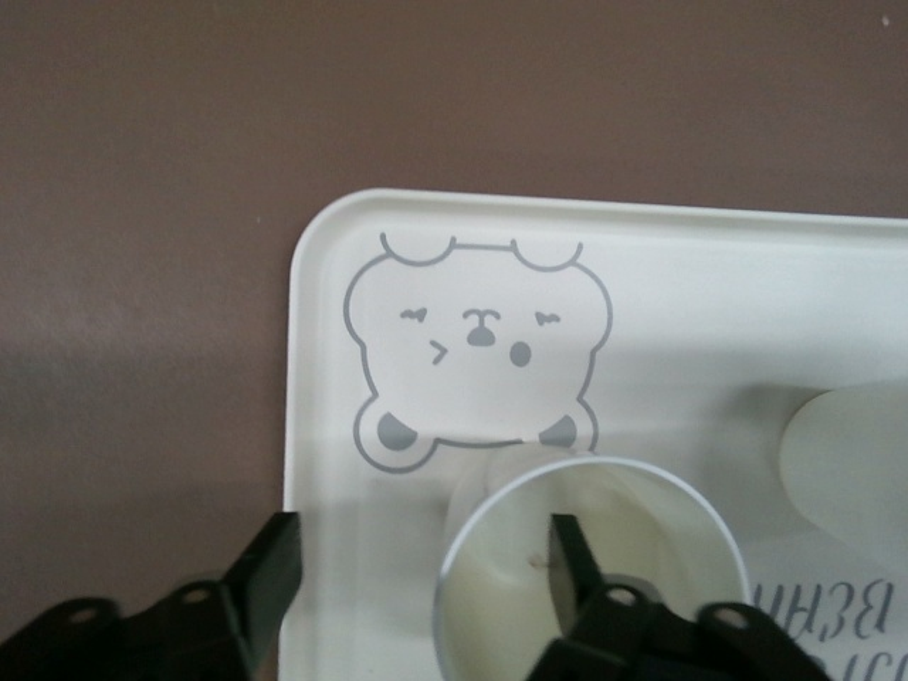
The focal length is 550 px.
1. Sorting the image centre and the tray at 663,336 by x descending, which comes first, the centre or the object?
the object
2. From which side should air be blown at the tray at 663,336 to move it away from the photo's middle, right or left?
left
